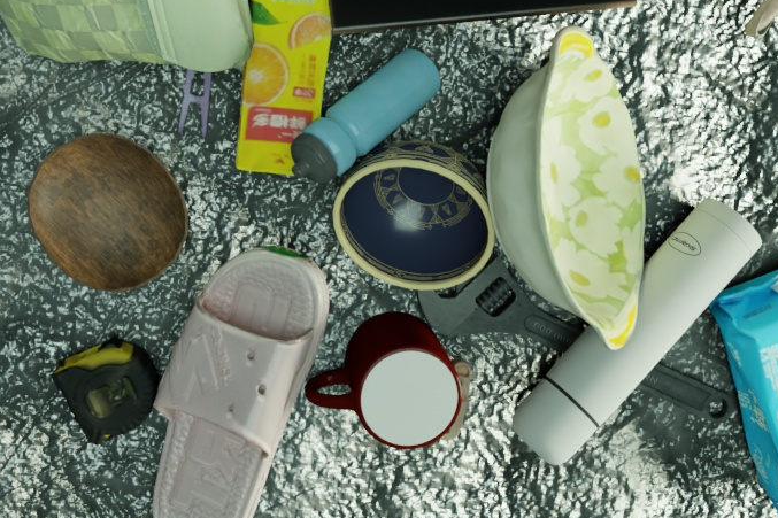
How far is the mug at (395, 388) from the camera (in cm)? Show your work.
Opposite edges: (352, 334), (456, 430)
Physical size across the view ≈ 10.1 cm
Size in pixels = √((456 - 352)² + (430 - 334)²) = 142 px
Focal length ≈ 1050 px
Depth = focal length · physical size / size in pixels = 1050 · 10.1 / 142 = 74.7 cm
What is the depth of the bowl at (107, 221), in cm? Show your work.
Opposite edges: (28, 212), (187, 212)
Physical size across the view ≈ 11.2 cm
Size in pixels = 187 - 28 = 159 px
Depth = focal length · physical size / size in pixels = 1050 · 11.2 / 159 = 74.0 cm
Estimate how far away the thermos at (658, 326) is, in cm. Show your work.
Opposite edges: (740, 215), (529, 448)
Physical size across the view ≈ 22.8 cm
Size in pixels = √((740 - 529)² + (448 - 215)²) = 314 px
Depth = focal length · physical size / size in pixels = 1050 · 22.8 / 314 = 76.2 cm
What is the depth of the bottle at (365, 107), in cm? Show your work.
Opposite edges: (295, 174), (432, 60)
Physical size across the view ≈ 12.3 cm
Size in pixels = √((432 - 295)² + (174 - 60)²) = 178 px
Depth = focal length · physical size / size in pixels = 1050 · 12.3 / 178 = 72.6 cm
